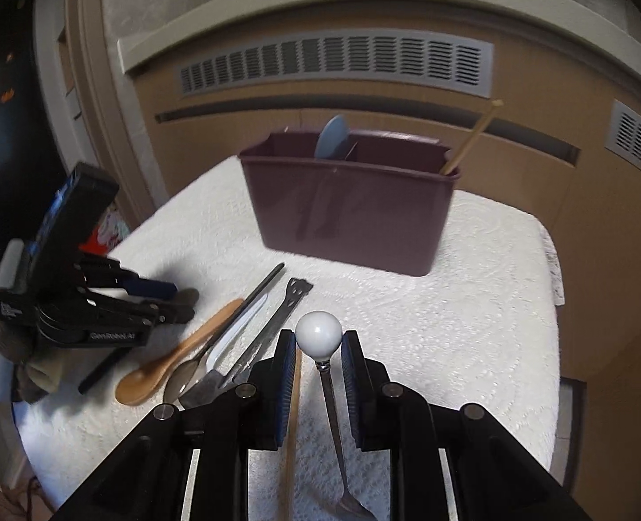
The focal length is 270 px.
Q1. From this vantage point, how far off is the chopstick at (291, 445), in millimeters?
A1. 146 millimeters

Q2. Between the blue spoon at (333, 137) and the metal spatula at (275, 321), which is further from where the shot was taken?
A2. the metal spatula

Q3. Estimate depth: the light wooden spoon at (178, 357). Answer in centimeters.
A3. 19.0 centimeters

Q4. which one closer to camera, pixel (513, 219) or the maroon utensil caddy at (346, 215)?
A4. the maroon utensil caddy at (346, 215)

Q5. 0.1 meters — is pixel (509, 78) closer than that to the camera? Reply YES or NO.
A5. NO

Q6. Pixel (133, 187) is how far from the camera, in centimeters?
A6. 60.5 centimeters

